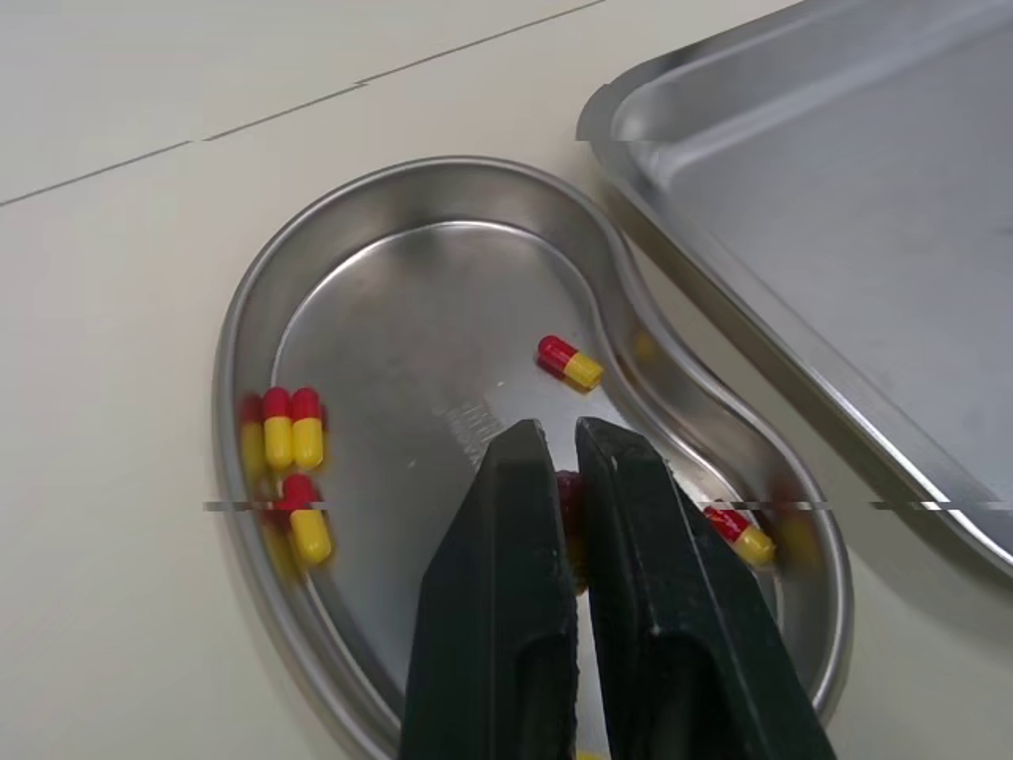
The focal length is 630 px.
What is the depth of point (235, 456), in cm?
14.0
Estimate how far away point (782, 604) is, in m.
0.135
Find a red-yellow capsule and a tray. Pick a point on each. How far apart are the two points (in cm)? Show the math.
Red-yellow capsule: pixel (572, 364), depth ≈ 16.9 cm
Tray: pixel (405, 300), depth ≈ 18.6 cm
Difference across the image ≈ 5.2 cm
Depth difference = 18.6 - 16.9 = 1.7 cm
Straight-line distance = sqrt(difference across the image^2 + depth difference^2) = sqrt(5.2^2 + 1.7^2) = 5.5 cm
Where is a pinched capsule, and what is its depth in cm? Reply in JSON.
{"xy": [307, 415], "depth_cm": 16.0}
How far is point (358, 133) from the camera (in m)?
0.227
